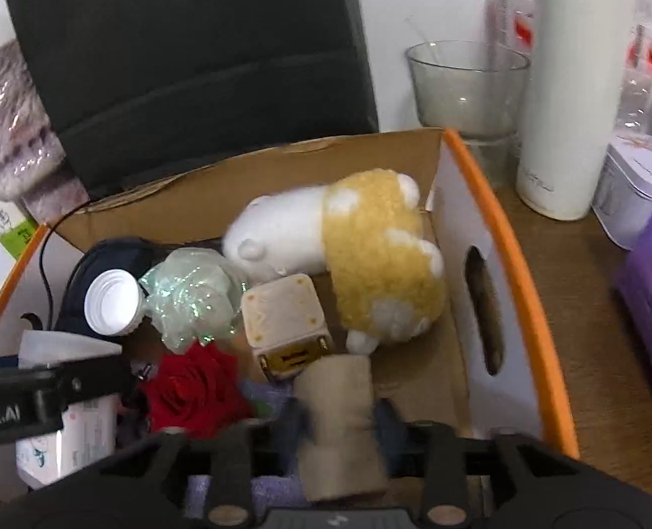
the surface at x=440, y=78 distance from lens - 207 mm
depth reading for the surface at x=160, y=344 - 209 mm
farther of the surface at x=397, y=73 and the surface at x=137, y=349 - the surface at x=397, y=73
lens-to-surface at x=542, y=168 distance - 220 mm
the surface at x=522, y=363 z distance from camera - 116 mm
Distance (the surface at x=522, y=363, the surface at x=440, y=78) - 178 mm
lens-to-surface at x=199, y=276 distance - 191 mm
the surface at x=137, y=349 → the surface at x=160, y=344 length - 19 mm
